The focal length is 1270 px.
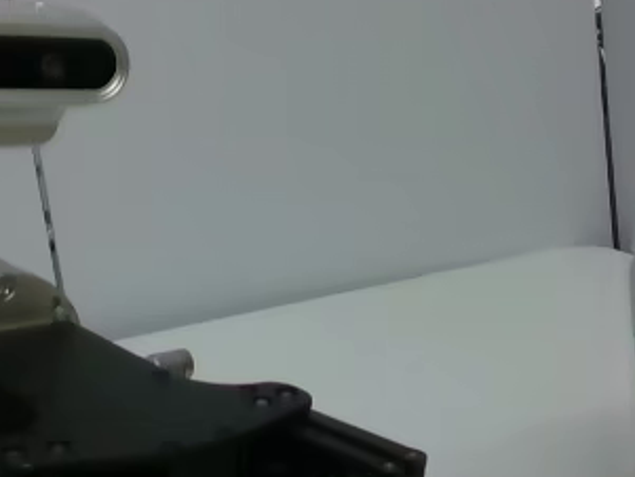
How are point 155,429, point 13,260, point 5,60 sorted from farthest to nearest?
point 13,260 → point 5,60 → point 155,429

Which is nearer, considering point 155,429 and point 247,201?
point 155,429

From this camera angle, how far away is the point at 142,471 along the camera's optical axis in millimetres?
281

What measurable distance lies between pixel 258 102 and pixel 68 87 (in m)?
0.461

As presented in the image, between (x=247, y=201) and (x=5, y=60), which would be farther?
(x=247, y=201)

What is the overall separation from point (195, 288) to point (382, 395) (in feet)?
0.737

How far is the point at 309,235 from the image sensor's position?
2.793ft

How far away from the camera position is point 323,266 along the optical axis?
33.80 inches

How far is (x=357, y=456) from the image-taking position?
1.007 feet

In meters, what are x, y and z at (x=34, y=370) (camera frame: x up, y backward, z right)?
(-0.034, -0.327, -0.073)

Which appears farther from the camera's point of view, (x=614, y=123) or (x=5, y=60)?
(x=614, y=123)

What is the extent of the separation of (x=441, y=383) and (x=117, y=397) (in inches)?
14.35

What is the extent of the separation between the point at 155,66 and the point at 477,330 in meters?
0.260

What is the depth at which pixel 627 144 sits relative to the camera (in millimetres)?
883

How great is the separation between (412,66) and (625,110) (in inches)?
5.95

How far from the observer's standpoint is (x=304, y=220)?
0.849m

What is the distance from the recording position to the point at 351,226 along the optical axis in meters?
0.858

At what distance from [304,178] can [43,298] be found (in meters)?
0.487

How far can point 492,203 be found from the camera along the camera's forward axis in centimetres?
88.5

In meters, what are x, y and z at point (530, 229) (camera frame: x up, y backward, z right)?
(0.007, -0.897, 0.149)

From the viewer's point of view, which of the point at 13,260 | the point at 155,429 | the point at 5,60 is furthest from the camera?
the point at 13,260

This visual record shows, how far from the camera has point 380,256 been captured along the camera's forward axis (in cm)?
86.9

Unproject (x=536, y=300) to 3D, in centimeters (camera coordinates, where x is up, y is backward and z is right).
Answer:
(-3.8, -78.2, 13.4)
